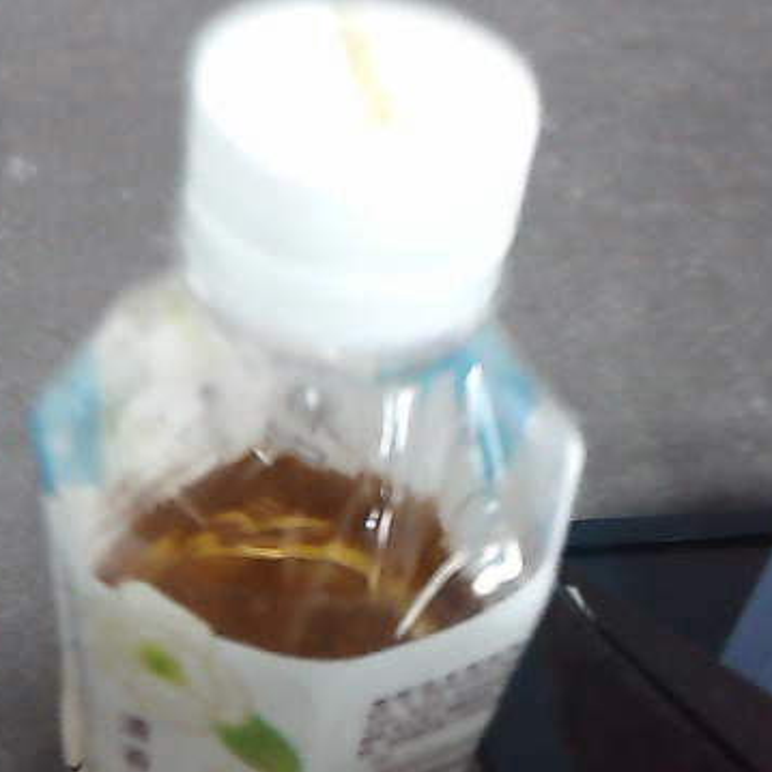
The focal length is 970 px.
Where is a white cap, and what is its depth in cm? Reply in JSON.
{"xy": [360, 127], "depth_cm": 12.4}
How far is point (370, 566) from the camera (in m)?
0.122
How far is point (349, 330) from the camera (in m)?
0.126
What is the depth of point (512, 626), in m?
0.133
